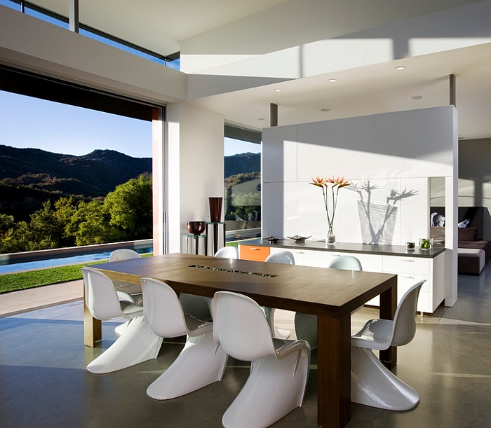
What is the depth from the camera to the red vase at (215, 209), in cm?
669.9
